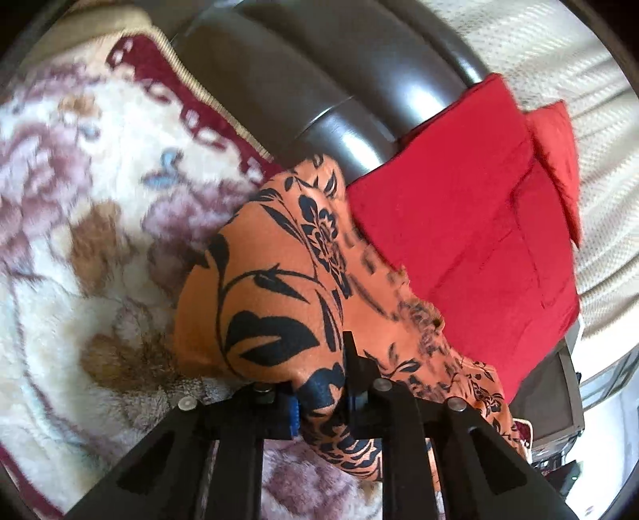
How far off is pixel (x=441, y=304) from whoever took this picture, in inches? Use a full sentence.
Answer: Along the camera's viewing axis, pixel (x=441, y=304) is 17 in out.
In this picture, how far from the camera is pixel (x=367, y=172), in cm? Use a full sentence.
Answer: From where the picture was taken, pixel (x=367, y=172) is about 34 cm away.
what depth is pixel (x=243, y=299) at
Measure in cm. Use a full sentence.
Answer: Looking through the camera, pixel (x=243, y=299) is about 8 cm away.
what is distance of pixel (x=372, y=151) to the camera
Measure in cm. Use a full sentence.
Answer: Pixel (x=372, y=151) sits 33 cm from the camera.
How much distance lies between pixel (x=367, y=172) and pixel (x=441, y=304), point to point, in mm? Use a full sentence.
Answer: A string stretched from pixel (x=367, y=172) to pixel (x=441, y=304) would measure 284 mm.
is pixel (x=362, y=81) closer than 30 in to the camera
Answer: Yes
